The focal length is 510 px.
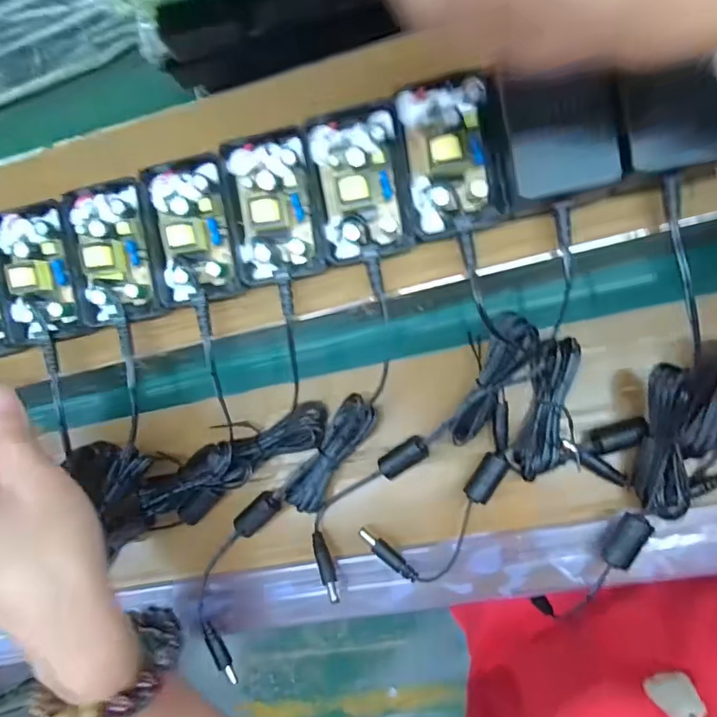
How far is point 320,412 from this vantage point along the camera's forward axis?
299 mm

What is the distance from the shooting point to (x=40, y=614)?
0.647 ft

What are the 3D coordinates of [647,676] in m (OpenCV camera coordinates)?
(0.152, 0.168, 0.262)

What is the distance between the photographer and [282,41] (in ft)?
0.940

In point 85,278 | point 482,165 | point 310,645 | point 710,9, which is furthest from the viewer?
point 310,645

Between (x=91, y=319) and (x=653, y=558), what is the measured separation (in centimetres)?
32.0

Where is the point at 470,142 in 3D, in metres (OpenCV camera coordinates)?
(0.052, -0.099, 0.238)

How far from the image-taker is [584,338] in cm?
33.7

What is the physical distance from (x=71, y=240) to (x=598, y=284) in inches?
12.44

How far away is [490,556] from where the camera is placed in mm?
274

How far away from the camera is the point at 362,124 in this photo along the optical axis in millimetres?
245

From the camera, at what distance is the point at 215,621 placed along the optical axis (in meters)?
0.294

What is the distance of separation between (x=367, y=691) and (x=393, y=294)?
1021 mm

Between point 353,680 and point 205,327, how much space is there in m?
0.998

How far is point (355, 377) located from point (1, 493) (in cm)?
28.1

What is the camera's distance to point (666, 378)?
9.60 inches

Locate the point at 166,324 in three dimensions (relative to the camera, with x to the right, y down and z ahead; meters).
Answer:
(-0.106, -0.018, 0.279)

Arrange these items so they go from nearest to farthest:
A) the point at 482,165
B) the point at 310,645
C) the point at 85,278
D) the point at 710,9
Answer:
the point at 710,9, the point at 482,165, the point at 85,278, the point at 310,645

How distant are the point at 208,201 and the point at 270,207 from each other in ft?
0.113

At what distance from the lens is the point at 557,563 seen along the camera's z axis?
0.879 ft

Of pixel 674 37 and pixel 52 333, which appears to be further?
pixel 52 333

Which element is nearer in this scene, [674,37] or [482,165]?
[674,37]

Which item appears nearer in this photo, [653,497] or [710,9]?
[710,9]
